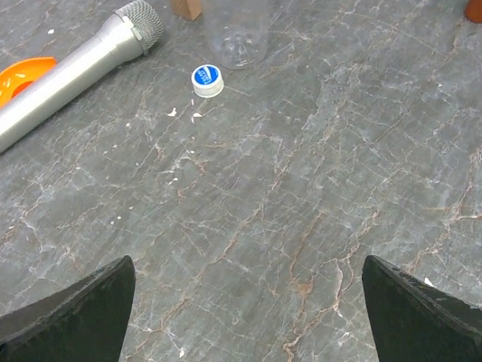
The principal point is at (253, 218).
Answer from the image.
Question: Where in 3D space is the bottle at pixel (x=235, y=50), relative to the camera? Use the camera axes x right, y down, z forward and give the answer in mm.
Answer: -18, -165, 383

